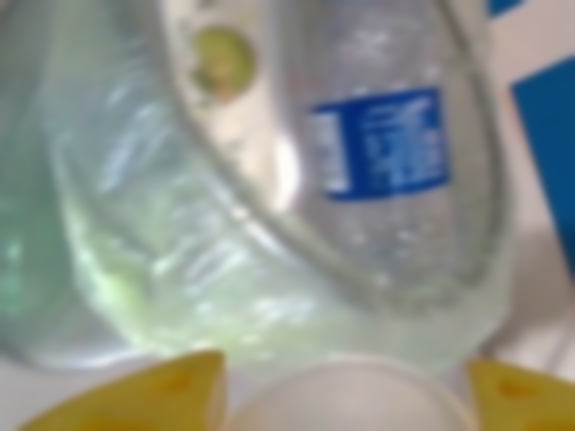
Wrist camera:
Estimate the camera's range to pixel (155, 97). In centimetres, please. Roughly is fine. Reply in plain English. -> Depth: 18 cm.
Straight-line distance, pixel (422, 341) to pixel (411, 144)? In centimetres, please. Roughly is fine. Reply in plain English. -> ~8 cm
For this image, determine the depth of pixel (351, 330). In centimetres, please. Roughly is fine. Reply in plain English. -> Depth: 20 cm.
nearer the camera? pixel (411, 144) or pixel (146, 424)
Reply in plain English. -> Should be pixel (146, 424).
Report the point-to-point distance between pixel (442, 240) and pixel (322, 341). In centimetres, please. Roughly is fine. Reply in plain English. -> Around 9 cm.
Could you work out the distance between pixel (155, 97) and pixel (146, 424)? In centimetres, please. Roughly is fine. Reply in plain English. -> Just about 13 cm.
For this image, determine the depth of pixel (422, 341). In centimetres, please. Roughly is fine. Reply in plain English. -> 22 cm, roughly.
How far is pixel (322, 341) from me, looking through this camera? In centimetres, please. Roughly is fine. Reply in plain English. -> Pixel (322, 341) sits about 19 cm away.
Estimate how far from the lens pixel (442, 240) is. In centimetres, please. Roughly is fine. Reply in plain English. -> It's about 26 cm away.
